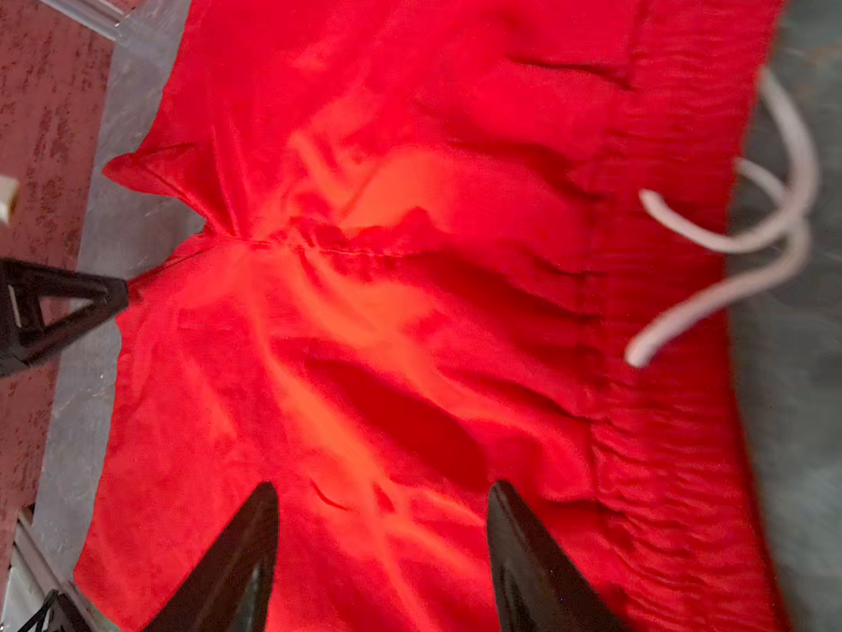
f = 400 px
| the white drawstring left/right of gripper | right |
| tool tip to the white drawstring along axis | 7.1 cm |
